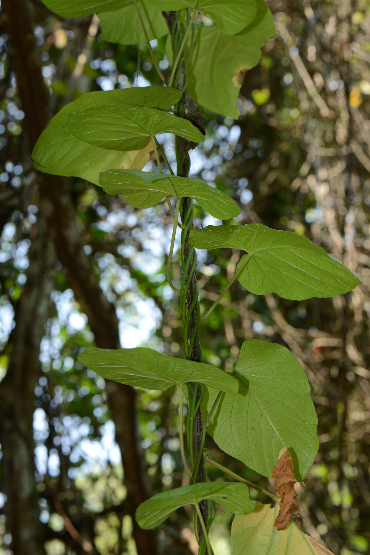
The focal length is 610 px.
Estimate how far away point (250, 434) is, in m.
0.50
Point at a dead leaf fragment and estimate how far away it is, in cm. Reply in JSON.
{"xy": [286, 492], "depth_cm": 46.2}
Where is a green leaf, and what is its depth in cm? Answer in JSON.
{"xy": [278, 262], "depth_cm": 51.5}
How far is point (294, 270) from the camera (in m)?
0.51
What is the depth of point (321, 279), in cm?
49.4
